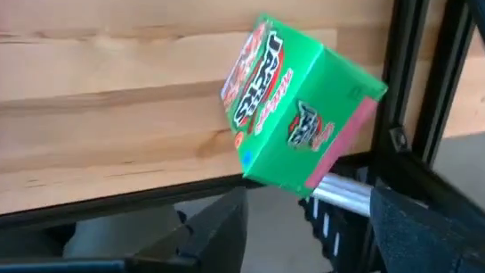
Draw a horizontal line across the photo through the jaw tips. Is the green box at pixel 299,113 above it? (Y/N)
Y.
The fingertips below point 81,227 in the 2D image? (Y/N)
N.
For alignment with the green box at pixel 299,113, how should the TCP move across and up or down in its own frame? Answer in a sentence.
The end effector points straight at the green box at pixel 299,113 after shifting 0.2 in to the left and 0.9 in up.
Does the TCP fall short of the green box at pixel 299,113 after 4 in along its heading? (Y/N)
N
